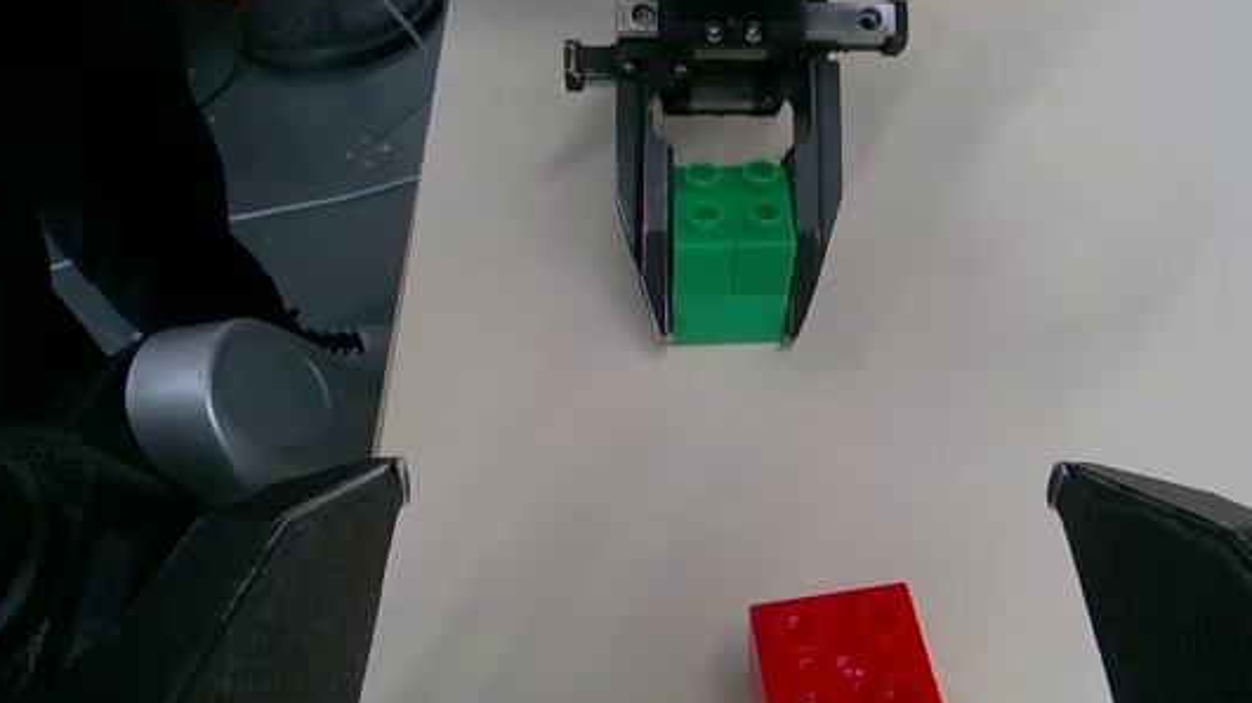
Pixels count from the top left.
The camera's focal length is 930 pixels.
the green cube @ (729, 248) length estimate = 5 centimetres
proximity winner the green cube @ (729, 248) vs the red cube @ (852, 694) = the red cube
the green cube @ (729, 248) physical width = 3 centimetres
